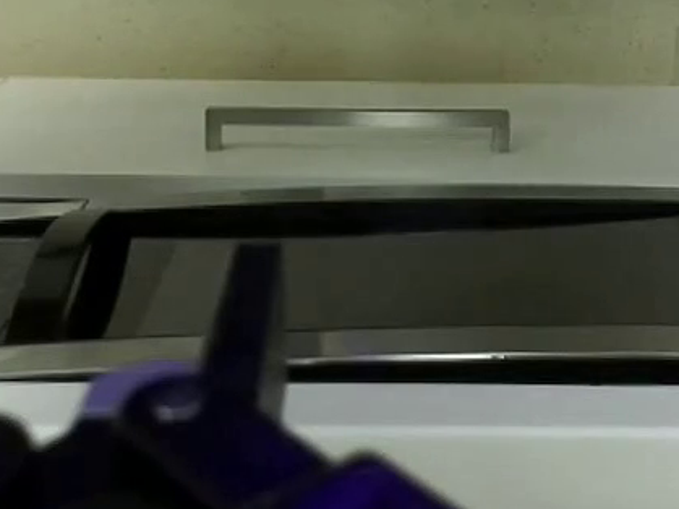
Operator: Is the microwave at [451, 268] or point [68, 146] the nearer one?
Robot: microwave at [451, 268]
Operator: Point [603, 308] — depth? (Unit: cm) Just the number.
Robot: 64.0
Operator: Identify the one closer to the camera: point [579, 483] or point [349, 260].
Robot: point [579, 483]
